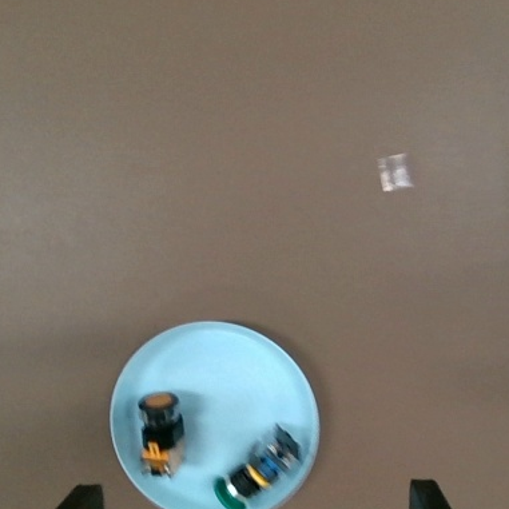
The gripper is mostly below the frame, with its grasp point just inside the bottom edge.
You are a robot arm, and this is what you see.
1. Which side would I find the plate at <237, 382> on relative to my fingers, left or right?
Left
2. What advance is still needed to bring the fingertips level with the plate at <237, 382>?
30.0 cm
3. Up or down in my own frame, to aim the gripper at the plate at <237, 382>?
Down
